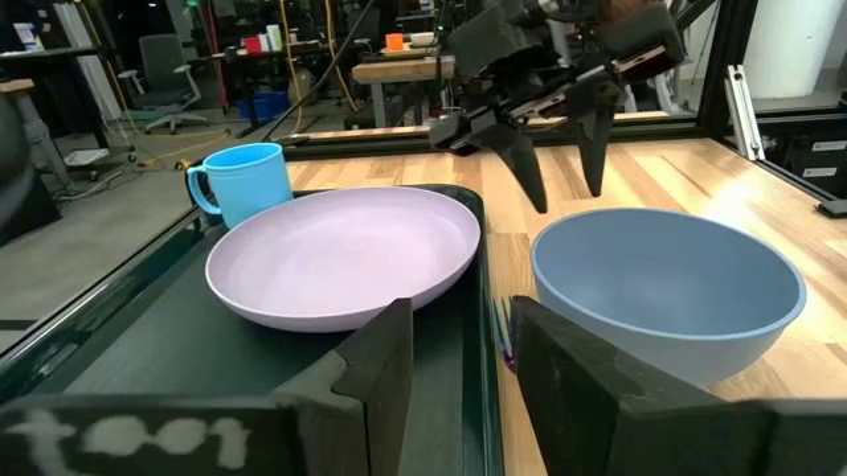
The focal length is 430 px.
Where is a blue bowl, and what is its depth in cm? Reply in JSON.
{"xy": [659, 278], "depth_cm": 32.0}
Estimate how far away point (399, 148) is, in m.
0.77
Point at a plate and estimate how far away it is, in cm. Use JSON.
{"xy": [351, 249], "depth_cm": 45.0}
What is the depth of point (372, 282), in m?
0.39
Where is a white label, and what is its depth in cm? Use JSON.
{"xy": [818, 171], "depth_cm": 68.4}
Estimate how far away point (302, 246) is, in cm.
45.6
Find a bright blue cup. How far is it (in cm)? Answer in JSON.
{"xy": [245, 171], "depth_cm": 45.9}
